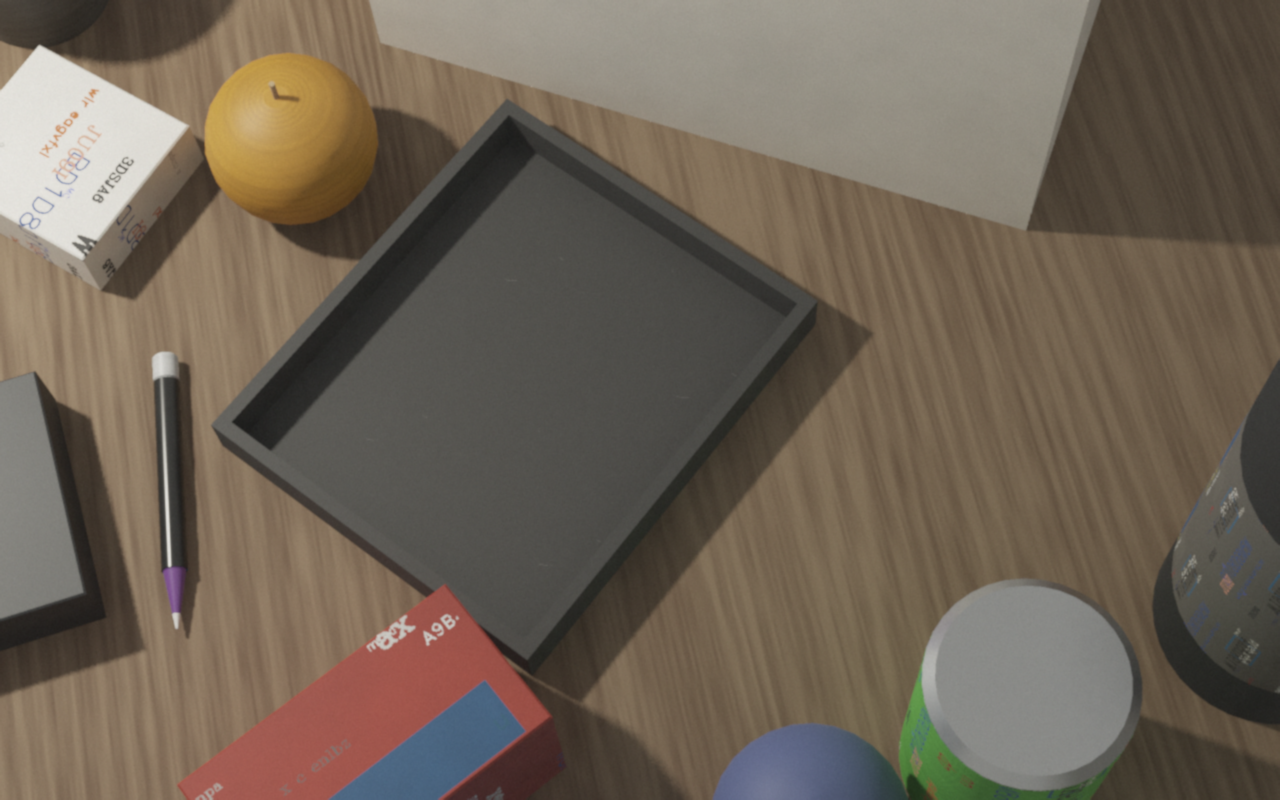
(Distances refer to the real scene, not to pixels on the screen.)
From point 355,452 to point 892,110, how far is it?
0.26 m

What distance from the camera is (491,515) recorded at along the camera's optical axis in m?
0.85

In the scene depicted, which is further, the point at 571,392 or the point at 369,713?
the point at 571,392

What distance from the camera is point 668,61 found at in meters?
0.88

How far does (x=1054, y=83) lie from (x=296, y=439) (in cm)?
33.6

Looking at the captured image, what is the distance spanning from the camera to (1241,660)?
2.499ft

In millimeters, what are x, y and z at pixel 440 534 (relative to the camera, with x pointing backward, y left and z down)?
(-851, 81, 54)

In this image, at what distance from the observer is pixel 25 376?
2.805ft

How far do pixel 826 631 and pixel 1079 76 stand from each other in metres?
0.28

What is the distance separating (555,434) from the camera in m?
0.87

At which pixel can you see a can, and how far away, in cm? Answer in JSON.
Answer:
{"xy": [1020, 697], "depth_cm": 70.5}

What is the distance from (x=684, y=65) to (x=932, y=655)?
0.29m

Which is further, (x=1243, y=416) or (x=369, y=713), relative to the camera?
(x=1243, y=416)

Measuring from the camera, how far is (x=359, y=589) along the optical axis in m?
0.85

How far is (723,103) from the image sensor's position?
894 mm

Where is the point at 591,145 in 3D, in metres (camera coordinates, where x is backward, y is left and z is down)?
(-0.925, 0.021, -0.112)

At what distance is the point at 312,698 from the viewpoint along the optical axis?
75.2cm

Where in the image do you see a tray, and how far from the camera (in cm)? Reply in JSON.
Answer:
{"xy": [518, 380], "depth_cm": 87.7}
